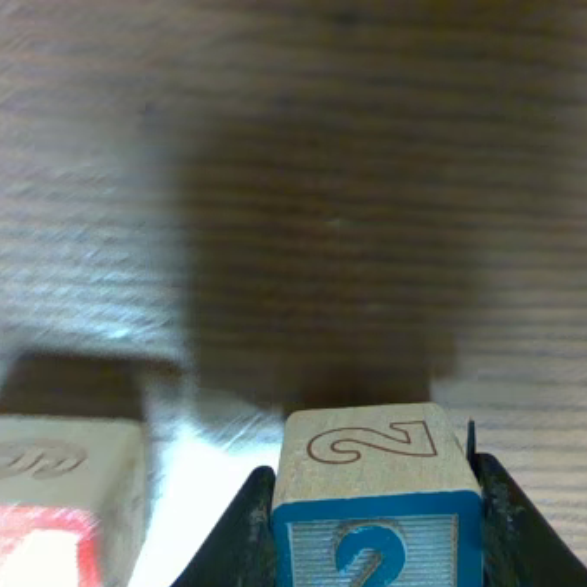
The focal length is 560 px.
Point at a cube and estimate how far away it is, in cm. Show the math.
Location: (376, 516)
Edge pixels: (272, 513), (480, 513)
Size in pixels = 480 - 272 = 208 px
Real size: about 2.8 cm
Distance from the camera = focal length * real size / size in pixels = 560 * 2.8 / 208 = 7.5 cm
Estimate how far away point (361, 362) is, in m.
0.113
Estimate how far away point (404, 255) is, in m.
0.109
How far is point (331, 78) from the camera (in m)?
0.100
